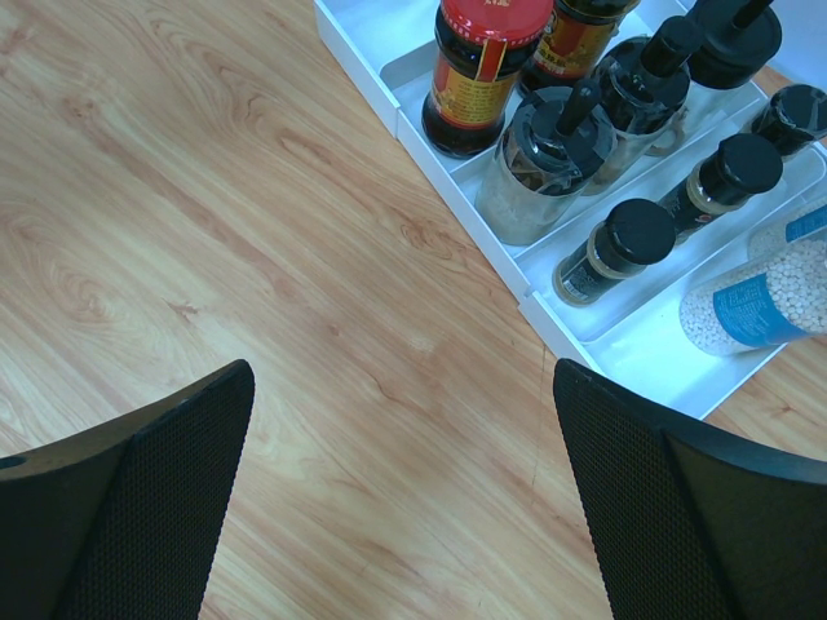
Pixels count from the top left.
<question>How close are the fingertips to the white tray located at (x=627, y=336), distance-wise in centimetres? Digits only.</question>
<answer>29</answer>
